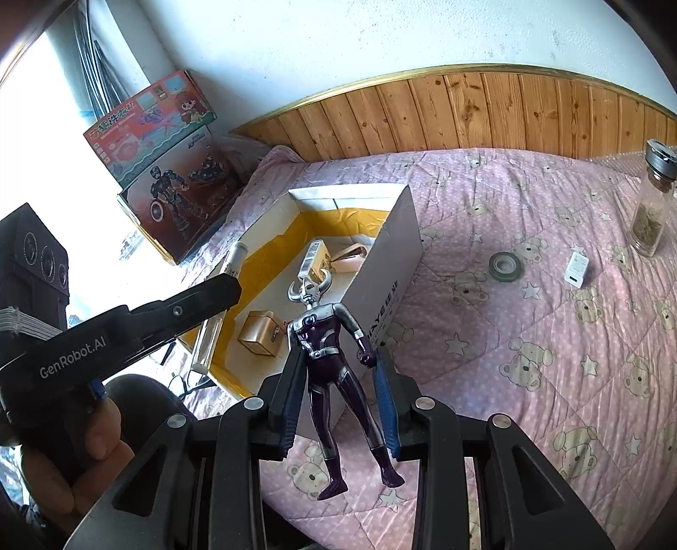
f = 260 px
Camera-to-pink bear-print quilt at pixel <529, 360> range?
approx. 22.1 cm
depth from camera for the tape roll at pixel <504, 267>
approx. 30.3 cm
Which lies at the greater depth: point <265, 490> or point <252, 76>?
point <252, 76>
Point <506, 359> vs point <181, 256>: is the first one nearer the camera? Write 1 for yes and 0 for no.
1
